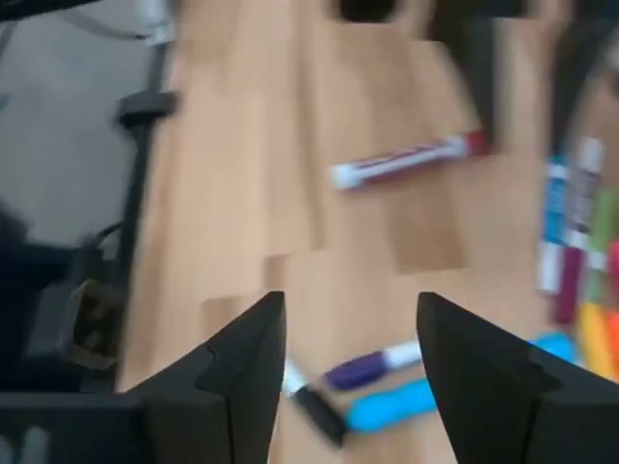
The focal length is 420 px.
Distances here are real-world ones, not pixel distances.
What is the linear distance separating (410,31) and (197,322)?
311 mm

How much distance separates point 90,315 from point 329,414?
0.496 feet

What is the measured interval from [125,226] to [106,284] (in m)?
0.066

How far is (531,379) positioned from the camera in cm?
6.2

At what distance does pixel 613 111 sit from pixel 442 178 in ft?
0.442

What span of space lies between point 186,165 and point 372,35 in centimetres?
20.7

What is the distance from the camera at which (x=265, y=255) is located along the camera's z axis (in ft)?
0.954

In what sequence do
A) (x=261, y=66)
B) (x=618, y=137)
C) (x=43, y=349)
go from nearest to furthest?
1. (x=43, y=349)
2. (x=618, y=137)
3. (x=261, y=66)

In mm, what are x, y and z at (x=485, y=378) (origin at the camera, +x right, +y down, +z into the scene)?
(30, 25, 72)

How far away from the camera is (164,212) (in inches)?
12.82

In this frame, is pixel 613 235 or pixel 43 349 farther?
pixel 613 235

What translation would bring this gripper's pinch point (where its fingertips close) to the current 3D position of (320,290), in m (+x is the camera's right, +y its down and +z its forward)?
(-0.004, 0.019, 0.162)

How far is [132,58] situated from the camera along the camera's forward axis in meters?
0.432

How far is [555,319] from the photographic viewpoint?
23.2 centimetres

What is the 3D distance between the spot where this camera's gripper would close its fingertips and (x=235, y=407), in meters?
0.053

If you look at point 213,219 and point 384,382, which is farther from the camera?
point 213,219

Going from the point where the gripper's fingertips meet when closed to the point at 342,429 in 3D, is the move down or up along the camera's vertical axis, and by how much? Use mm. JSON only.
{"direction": "down", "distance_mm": 86}

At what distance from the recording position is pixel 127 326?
28.2cm

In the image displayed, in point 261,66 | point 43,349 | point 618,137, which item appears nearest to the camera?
point 43,349

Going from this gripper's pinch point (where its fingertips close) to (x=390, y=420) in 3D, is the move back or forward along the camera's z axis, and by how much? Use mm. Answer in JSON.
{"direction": "forward", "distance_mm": 109}

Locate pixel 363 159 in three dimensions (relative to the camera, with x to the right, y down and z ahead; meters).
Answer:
(0.040, -0.055, 0.317)

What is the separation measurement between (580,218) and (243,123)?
0.260m

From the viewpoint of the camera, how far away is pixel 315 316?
0.865 ft

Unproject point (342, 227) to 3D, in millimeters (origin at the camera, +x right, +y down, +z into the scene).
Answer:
(23, -3, 291)

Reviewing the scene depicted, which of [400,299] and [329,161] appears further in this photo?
[329,161]

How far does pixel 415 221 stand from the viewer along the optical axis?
0.284 m

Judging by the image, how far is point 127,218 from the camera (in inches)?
12.91
